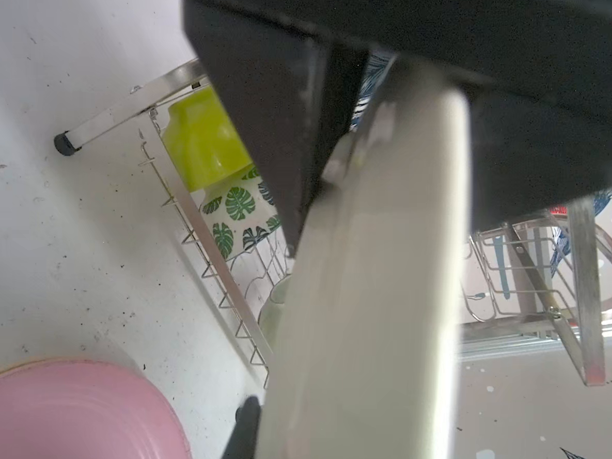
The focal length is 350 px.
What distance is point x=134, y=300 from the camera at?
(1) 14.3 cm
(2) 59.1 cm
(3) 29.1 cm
3
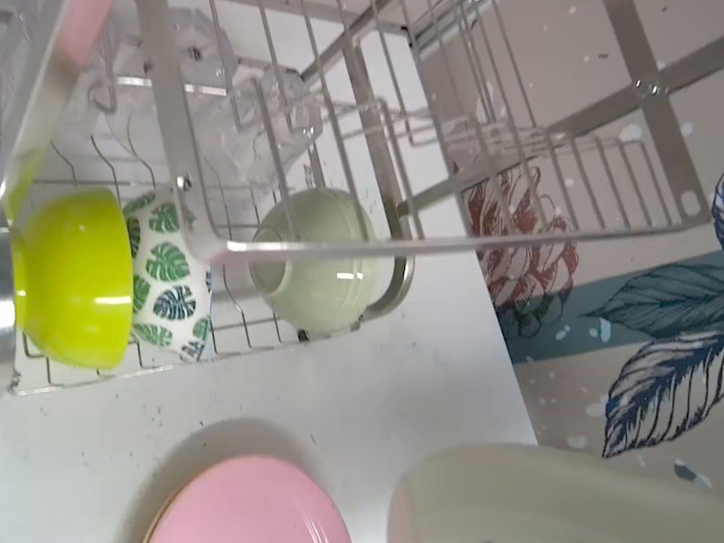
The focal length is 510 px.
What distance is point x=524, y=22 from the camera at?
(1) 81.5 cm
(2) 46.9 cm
1
